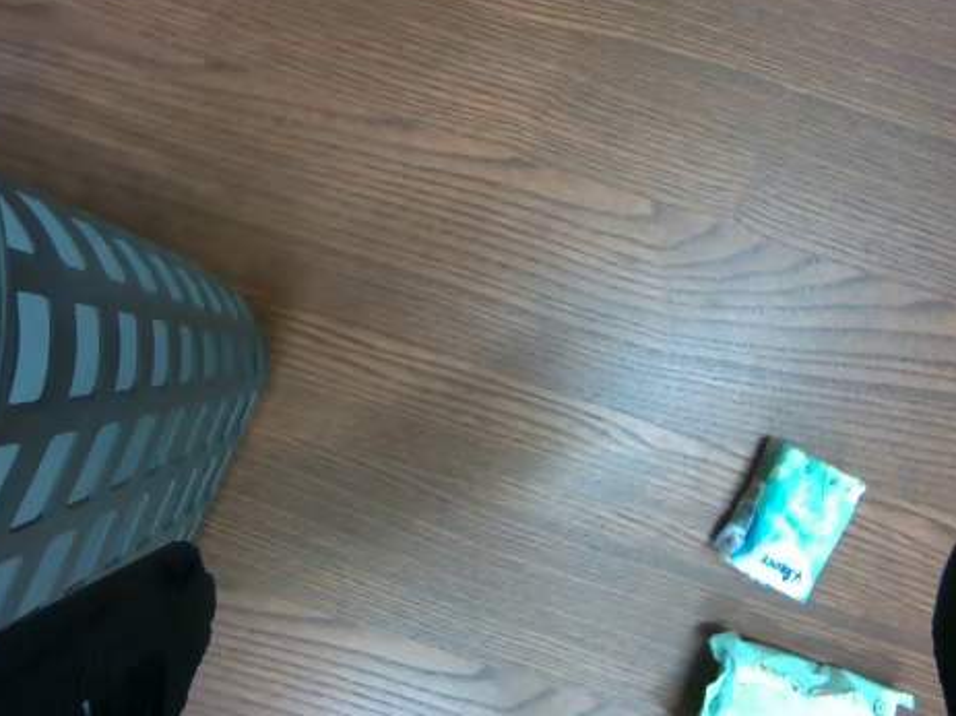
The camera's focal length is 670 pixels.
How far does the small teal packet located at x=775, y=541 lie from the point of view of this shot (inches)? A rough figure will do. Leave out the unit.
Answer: 14
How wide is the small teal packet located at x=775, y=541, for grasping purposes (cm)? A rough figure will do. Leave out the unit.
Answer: 5
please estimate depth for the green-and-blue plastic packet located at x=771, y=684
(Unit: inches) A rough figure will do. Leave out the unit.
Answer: 14
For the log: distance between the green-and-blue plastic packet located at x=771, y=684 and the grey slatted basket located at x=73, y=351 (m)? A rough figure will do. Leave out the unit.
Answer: 0.35
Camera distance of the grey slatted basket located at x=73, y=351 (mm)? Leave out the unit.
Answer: 174
